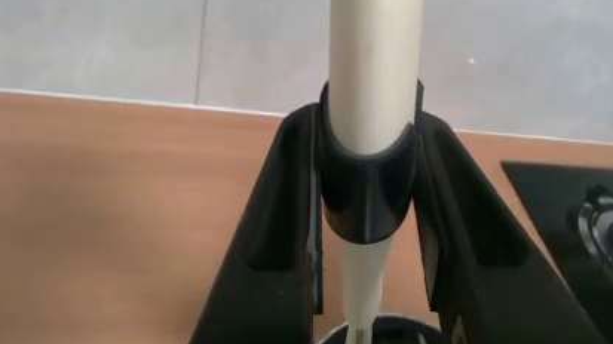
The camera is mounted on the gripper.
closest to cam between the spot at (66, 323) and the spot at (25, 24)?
the spot at (66, 323)
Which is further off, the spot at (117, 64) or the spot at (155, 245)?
the spot at (117, 64)
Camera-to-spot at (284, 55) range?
700 mm
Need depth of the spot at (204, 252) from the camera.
563 mm
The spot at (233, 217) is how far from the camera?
611 mm
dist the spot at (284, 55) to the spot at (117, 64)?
239 mm
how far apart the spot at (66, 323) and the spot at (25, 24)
406 mm
